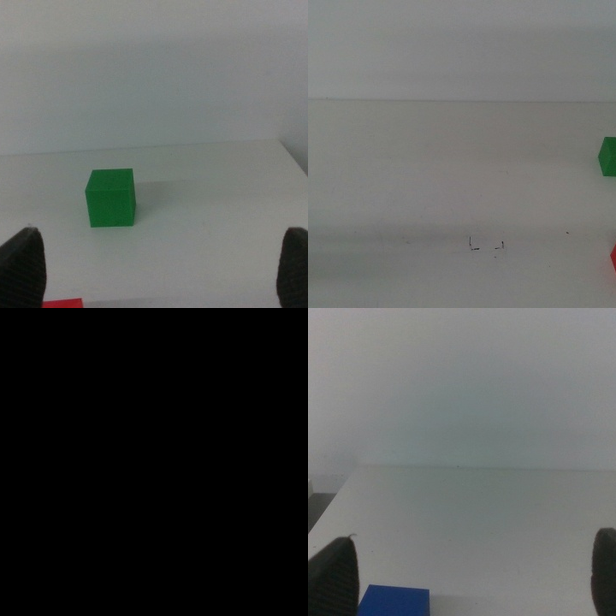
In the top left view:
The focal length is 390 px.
| the green cube at (109,199) depth along approach from the fingertips | 29.0 cm |
| the green cube at (109,199) offset from gripper (L/R) | left by 4.1 cm |
